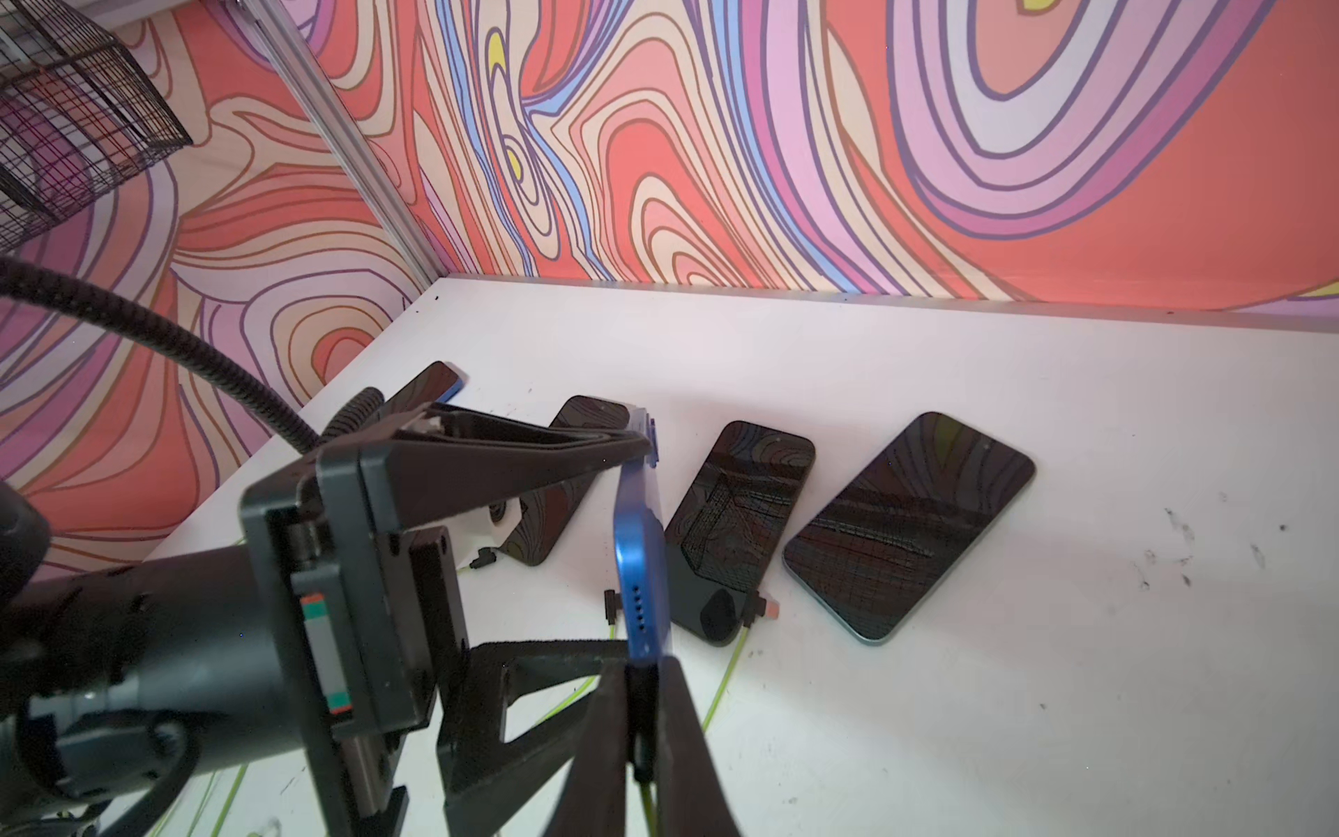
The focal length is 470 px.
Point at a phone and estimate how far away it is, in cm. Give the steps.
Position in the image: (881, 545)
Opposite edges: (825, 604), (982, 433)
Span in pixels = √((982 - 825)² + (604 - 433)²) = 232 px
True span ≈ 15.1 cm
Depth = focal length × true span / span in pixels = 470 × 15.1 / 232 = 30.6 cm
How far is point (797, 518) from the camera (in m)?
0.316
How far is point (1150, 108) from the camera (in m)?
0.290
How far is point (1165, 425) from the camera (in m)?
0.283
